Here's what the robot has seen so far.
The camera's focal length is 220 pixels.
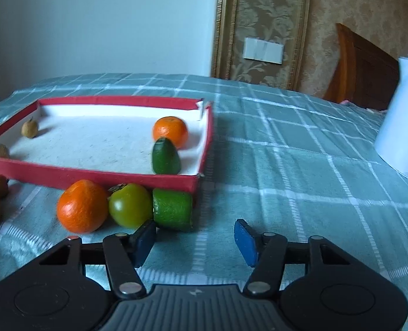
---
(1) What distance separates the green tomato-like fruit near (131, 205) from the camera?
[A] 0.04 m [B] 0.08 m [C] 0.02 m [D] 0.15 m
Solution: D
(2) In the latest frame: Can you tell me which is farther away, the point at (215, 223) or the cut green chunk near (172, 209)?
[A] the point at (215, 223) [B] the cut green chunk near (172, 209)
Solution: A
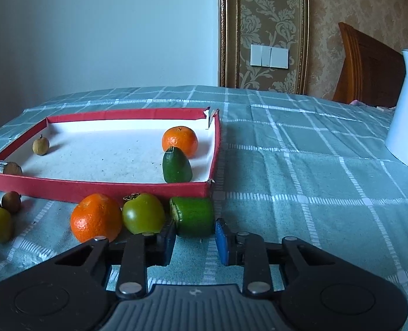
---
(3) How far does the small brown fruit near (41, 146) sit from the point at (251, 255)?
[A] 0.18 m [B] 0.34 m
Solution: B
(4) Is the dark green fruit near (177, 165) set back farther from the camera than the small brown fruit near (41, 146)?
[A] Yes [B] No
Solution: B
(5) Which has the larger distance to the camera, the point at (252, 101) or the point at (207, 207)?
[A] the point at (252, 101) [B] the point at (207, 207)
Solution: A
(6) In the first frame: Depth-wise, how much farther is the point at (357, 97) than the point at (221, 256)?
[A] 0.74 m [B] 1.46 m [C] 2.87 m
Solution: A
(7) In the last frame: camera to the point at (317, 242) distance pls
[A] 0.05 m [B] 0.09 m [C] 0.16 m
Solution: C
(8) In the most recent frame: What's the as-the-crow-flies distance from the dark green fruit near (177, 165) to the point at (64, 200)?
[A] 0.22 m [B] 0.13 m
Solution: B
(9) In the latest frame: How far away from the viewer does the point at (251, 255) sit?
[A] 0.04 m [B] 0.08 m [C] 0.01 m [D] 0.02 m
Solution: B
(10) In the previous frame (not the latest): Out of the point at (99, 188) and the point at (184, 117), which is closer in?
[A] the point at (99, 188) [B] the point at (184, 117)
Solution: A
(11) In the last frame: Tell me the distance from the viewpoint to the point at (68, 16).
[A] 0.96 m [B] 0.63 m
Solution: B
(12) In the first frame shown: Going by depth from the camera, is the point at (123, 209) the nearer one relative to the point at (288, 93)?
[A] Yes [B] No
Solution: A
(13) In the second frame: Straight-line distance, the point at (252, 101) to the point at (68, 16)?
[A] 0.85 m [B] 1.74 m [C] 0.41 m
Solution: A
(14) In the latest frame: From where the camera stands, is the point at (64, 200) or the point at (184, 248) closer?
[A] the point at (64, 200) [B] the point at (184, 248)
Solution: B
